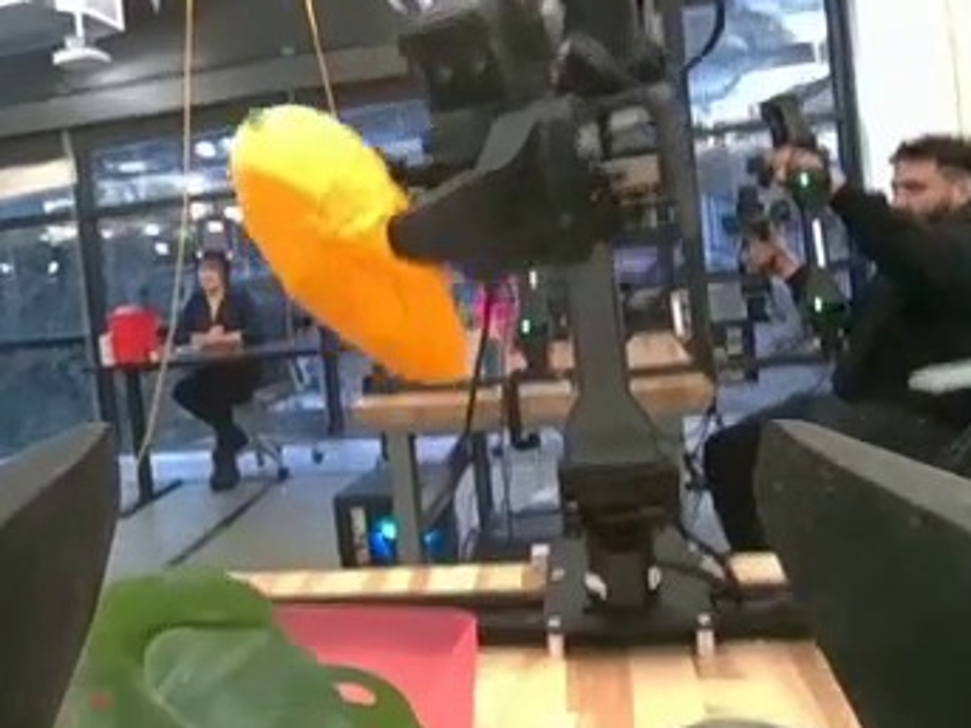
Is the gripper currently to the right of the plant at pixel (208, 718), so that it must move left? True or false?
True.
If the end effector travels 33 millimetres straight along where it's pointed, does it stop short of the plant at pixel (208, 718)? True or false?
True.
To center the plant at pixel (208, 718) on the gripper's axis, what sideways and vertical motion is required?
46 millimetres to the left and 102 millimetres down.
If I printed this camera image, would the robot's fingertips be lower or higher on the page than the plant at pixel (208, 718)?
Higher.
